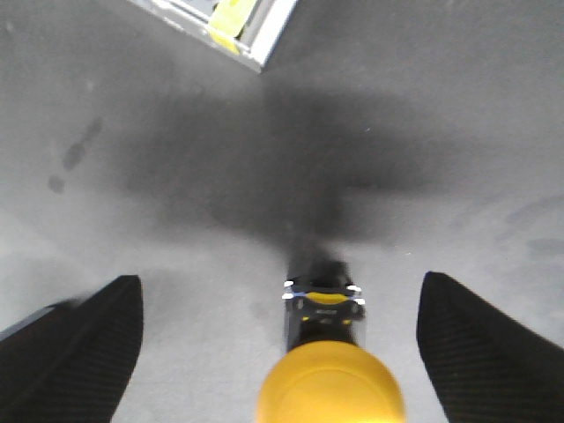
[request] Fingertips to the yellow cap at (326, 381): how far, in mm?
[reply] 22 mm
